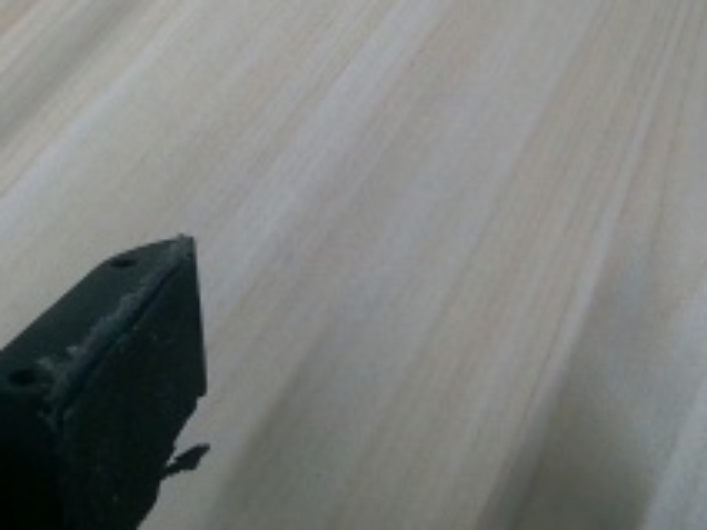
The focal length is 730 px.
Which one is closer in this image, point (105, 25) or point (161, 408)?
point (161, 408)

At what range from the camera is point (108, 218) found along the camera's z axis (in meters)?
0.141

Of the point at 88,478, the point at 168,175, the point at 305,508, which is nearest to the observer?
the point at 88,478

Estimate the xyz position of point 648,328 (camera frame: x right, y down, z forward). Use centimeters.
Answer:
(5.5, 1.2, 13.0)

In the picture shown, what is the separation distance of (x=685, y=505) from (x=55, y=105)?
0.462ft

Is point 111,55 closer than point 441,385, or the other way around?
point 441,385

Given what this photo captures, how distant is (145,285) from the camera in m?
0.082

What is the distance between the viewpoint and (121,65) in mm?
155

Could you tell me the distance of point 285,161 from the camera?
14.6 cm

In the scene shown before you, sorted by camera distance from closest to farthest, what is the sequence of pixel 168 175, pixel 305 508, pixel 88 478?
pixel 88 478
pixel 305 508
pixel 168 175

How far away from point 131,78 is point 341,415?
8.3cm

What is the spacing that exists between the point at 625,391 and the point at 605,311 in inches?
0.60

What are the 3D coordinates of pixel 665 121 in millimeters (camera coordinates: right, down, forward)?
(67, -31, 149)

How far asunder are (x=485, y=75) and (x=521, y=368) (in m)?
0.065

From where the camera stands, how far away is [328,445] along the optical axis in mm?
123

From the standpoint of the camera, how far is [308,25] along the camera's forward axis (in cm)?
16.0

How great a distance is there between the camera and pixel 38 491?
0.217 feet

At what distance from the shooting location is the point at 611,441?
0.401 feet

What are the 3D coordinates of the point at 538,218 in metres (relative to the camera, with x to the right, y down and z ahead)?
(0.037, -0.009, 0.140)

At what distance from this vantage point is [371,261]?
0.137m

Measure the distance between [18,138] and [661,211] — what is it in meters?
0.129

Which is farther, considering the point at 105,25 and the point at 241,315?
the point at 105,25

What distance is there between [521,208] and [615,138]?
2.7 centimetres
